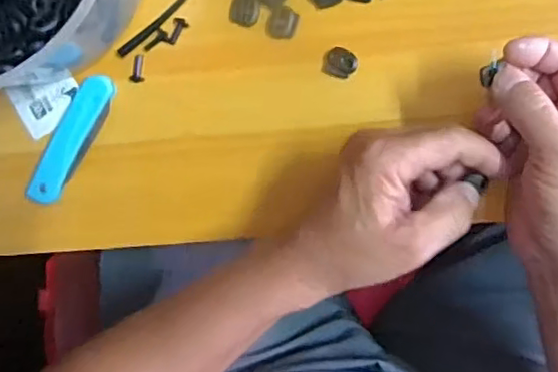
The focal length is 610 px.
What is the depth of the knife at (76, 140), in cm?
43.5
